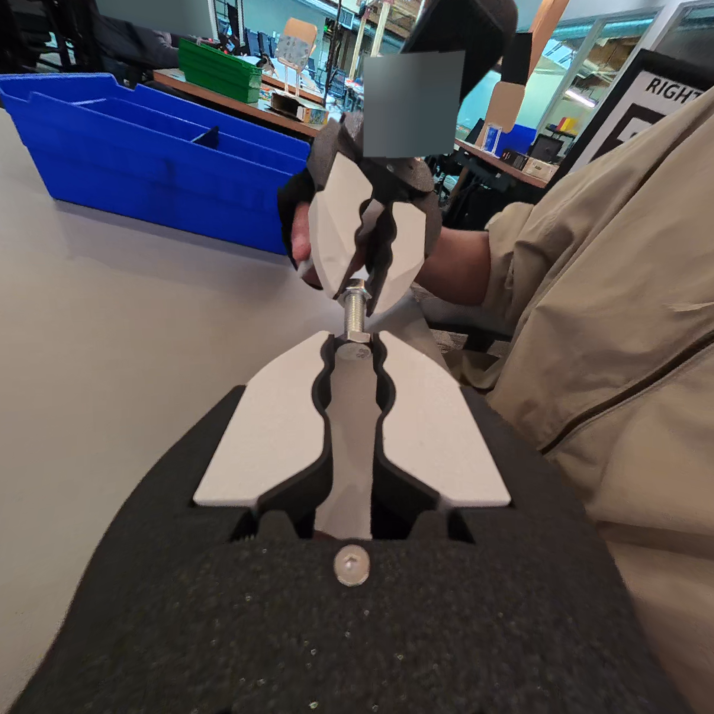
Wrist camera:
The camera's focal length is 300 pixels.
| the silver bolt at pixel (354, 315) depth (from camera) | 0.138m |
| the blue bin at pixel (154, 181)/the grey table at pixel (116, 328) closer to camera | the grey table |
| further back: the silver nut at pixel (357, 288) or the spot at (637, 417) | the spot at (637, 417) |
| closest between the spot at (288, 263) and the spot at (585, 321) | the spot at (585, 321) |
